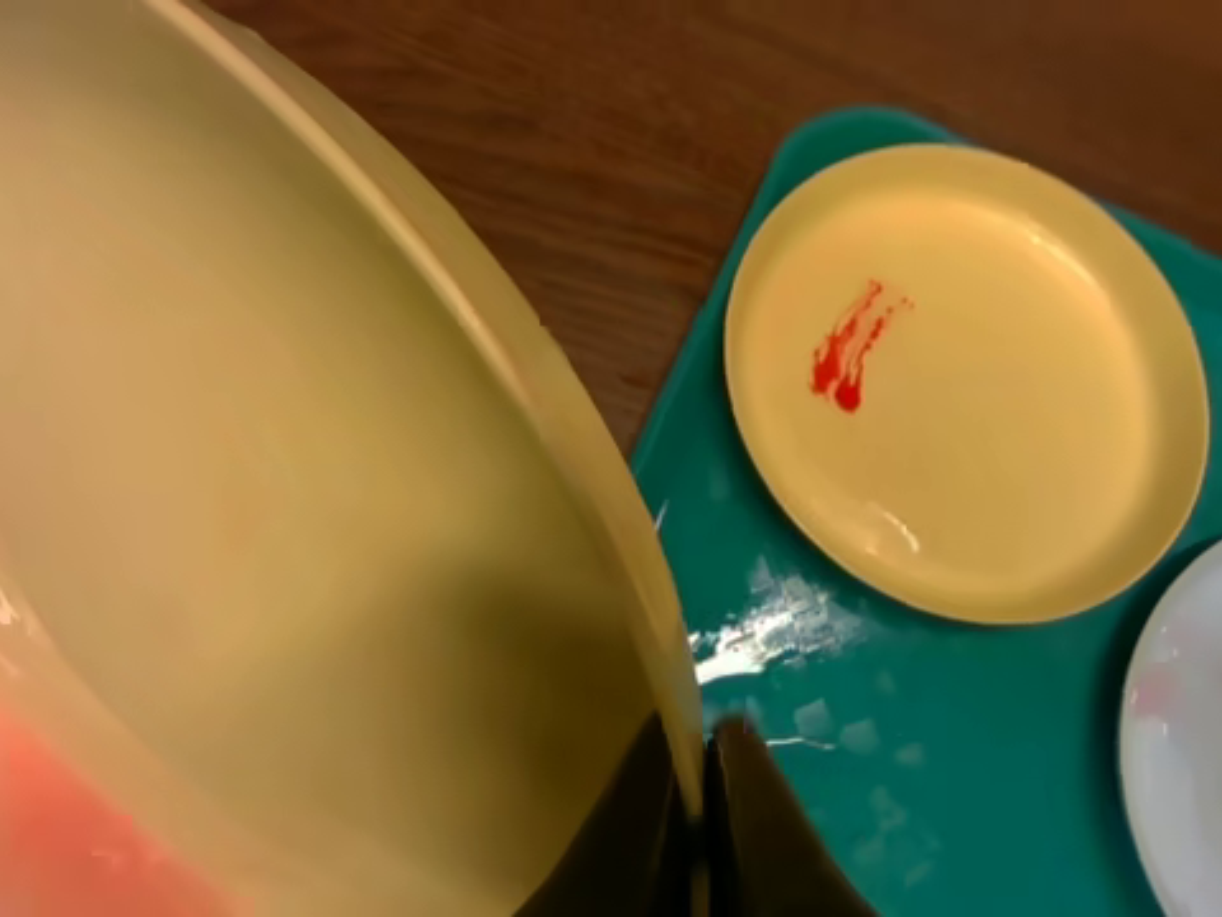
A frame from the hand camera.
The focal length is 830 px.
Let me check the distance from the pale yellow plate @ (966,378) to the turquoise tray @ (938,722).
12.9 centimeters

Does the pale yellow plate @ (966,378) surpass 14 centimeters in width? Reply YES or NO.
YES

